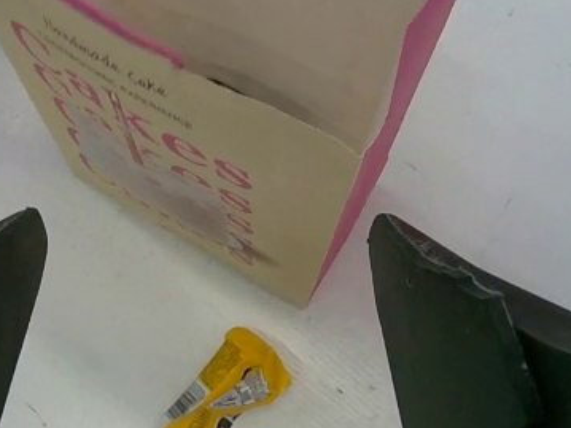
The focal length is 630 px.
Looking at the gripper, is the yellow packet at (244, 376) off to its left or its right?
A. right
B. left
A
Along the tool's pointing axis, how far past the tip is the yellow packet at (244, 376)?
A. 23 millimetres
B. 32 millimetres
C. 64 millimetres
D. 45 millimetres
C
